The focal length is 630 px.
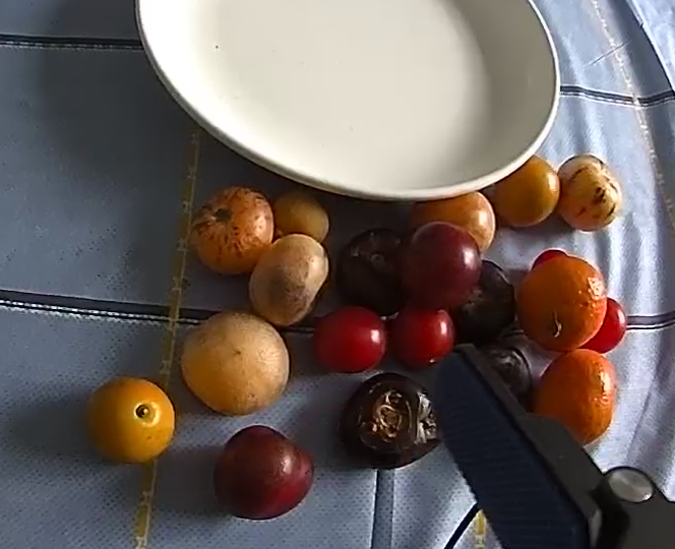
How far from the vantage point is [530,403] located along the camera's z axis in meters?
0.292

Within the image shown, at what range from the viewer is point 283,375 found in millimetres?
266

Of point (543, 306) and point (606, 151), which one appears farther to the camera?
point (606, 151)

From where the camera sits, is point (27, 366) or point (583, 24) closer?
point (27, 366)

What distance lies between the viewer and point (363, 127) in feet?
1.111

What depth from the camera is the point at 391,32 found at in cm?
37.5

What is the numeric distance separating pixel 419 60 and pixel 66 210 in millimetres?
228

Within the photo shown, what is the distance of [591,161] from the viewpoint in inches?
13.17

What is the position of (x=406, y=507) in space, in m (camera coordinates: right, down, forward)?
(0.036, 0.108, 0.277)

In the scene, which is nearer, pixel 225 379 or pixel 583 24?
pixel 225 379

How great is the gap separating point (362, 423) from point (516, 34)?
0.865 feet

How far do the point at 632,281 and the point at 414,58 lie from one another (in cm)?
19.3

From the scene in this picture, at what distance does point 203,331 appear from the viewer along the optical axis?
260mm

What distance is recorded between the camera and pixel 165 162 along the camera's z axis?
31.3 centimetres

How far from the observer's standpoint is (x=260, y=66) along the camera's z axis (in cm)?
33.8

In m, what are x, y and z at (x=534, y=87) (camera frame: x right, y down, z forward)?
(0.123, -0.106, 0.355)

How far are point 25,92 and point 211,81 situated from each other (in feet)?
0.353
